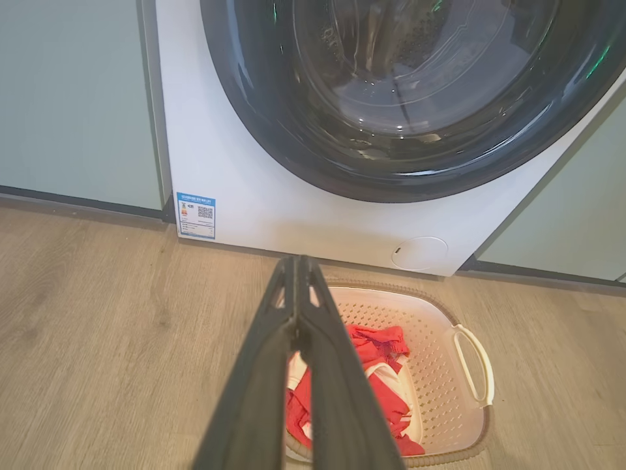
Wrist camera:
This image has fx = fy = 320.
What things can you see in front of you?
I can see a front-loading washing machine, a basket holding red and white fabric, pale cabinet panels, a wood-look floor and my gripper.
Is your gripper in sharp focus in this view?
No, the gripper looks blurry, while the things behind it are clearer.
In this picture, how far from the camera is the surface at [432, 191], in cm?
Somewhere near 48.8 centimetres.
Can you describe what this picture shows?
A gripper reaches over a pale basket of red and white fabric that sits on a wood-look floor in front of a white washing machine with a dark round door.
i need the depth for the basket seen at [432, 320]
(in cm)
Around 51.4 centimetres.
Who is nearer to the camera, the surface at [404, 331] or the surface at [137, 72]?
Pretty sure it's the surface at [137, 72].
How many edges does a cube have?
A cube has twelve edges.
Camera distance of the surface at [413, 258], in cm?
I'd say 67.6 centimetres.
